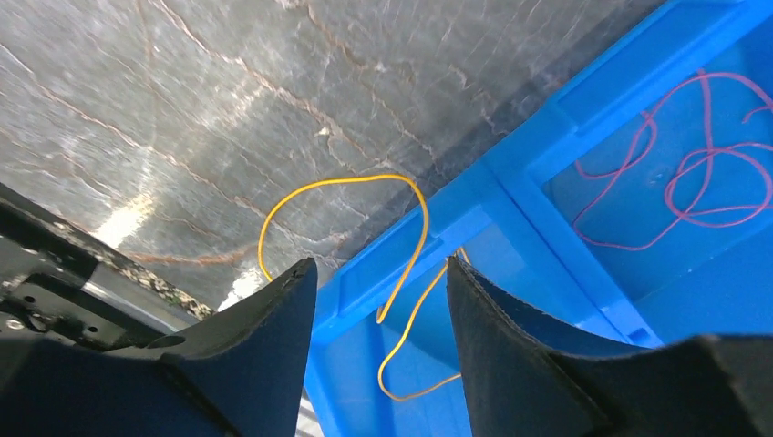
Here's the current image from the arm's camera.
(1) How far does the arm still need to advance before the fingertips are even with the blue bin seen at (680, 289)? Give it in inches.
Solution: 2.9 in
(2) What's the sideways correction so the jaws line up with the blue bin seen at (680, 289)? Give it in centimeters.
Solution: right: 23.8 cm
